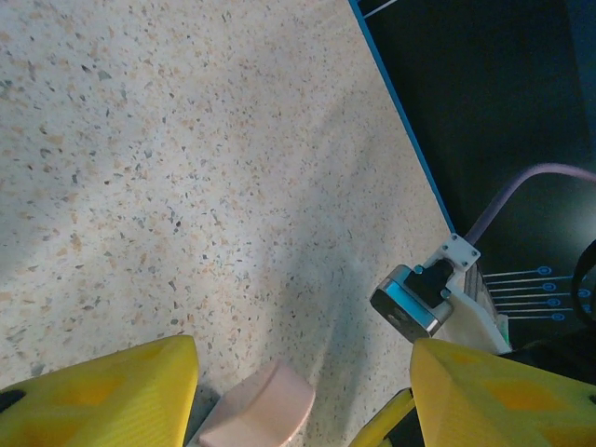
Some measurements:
Q: Depth to the spot at pixel [337, 301], please.
A: Somewhere near 256 mm.
Q: For this image, is the spot at pixel [89, 221] less than 60 mm away from the camera?
A: no
Q: Guess how far the spot at pixel [587, 331] is from the lens.
A: About 203 mm.
Q: Estimate the camera's range to the spot at pixel [485, 142].
A: The depth is 444 mm.
Q: What's the straight distance from the spot at pixel [587, 331] over to the spot at pixel [290, 86]?
A: My estimate is 238 mm.
